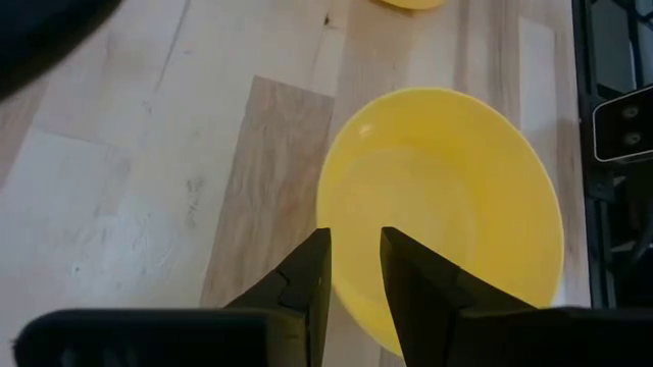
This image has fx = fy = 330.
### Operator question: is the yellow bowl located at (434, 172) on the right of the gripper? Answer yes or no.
Yes

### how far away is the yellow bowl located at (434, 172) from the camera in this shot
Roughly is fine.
Around 19 centimeters

